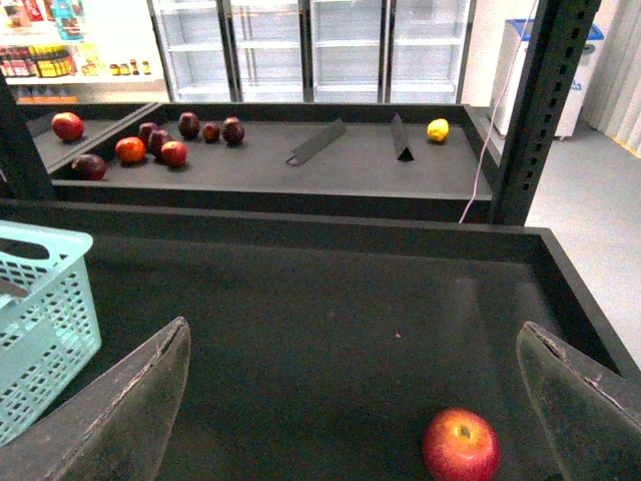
### The basket near column 45, row 302 and the yellow fruit near column 438, row 129: which is further from the camera?
the yellow fruit

### What's the distance to pixel column 374, row 309 from the camera position? [mm]
683 millimetres

### Pixel column 429, row 179 vs pixel column 509, row 207: is the first one nearer the camera? (Y/N)
N

### Where along the depth axis is pixel column 410, row 438, counting from the camera? [mm]
489 millimetres

### So how far away from us is pixel column 323, row 269 in this picture? [mm]
778 millimetres

### Checking: how far is pixel column 164, row 275 from the yellow fruit near column 438, row 129? [mm]
978 millimetres

